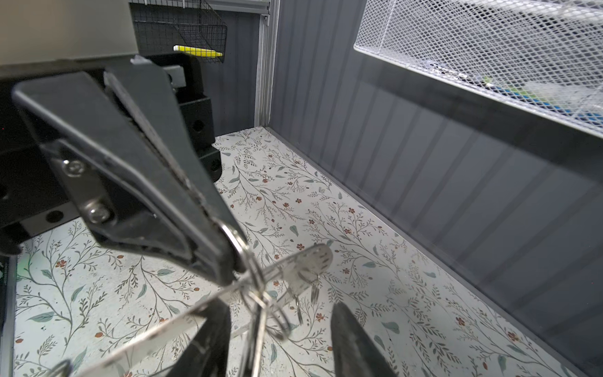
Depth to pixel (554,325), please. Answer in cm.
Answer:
About 48.1 cm from the camera.
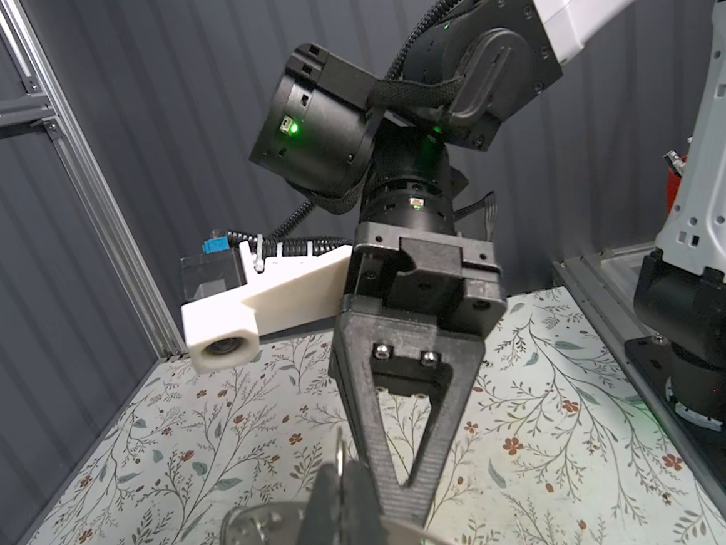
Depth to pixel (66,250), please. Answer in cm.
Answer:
About 65.0 cm from the camera.
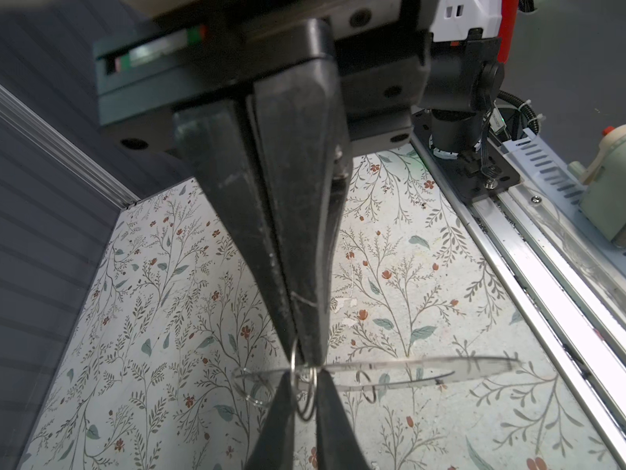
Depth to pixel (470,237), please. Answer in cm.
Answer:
About 32.6 cm from the camera.
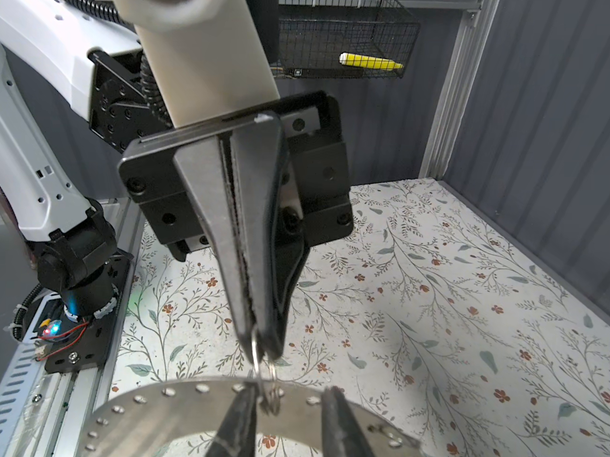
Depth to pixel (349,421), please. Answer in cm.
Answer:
About 7.8 cm from the camera.
